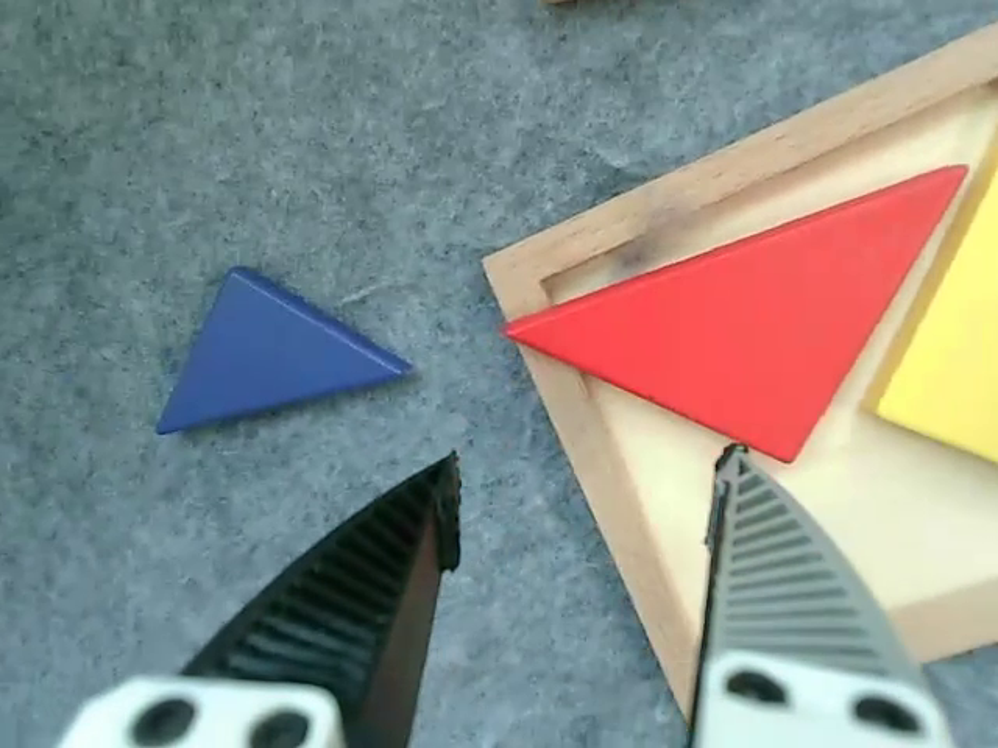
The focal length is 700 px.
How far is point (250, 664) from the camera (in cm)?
8.1
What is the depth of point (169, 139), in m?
0.169
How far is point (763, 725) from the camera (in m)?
0.069
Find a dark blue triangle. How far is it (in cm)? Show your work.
Position in the image: (265, 351)
Edges: (252, 269), (285, 404)
Size in pixels = √((285 - 252)² + (404 - 269)²) = 139 px
Physical size ≈ 3.2 cm
Depth = focal length × physical size / size in pixels = 700 × 3.2 / 139 = 16.1 cm
